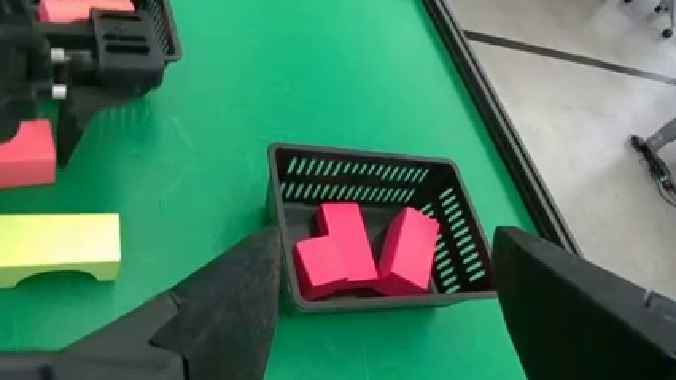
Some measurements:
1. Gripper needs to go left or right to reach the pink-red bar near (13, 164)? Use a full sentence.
To grasp the pink-red bar near (13, 164), the jaws have to slide left.
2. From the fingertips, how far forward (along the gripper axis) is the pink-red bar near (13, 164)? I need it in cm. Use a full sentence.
Counting only the direction the gripper points, the pink-red bar near (13, 164) is ahead of the jaw tips by 16.3 cm.
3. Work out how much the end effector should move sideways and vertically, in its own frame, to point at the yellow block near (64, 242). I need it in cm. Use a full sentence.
To line the gripper up with the yellow block near (64, 242) in its own frame, it should move 14.8 cm left and 7.3 cm down.
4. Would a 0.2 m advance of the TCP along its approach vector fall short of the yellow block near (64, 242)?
no
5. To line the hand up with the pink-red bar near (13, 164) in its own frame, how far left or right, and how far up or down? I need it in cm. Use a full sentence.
The in-plane displacement from the gripper axis to the pink-red bar near (13, 164) amounts to 18.7 cm left and 4.4 cm down.
